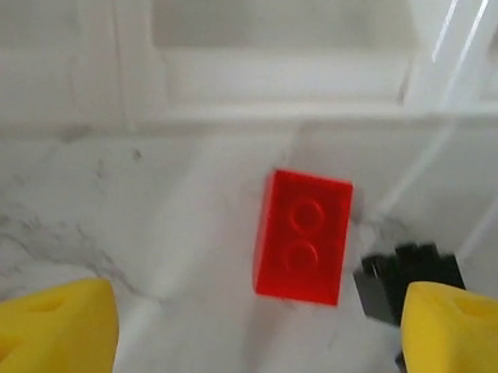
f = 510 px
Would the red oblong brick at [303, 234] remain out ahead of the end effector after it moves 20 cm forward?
No.
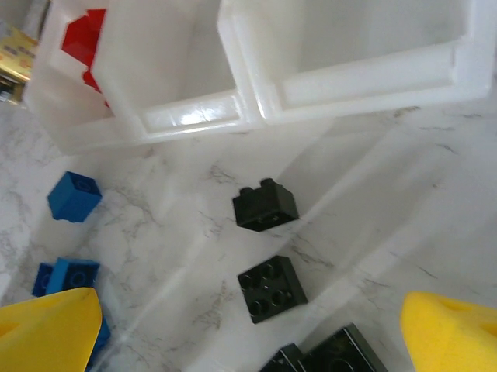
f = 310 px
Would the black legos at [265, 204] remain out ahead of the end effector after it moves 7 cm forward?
Yes.
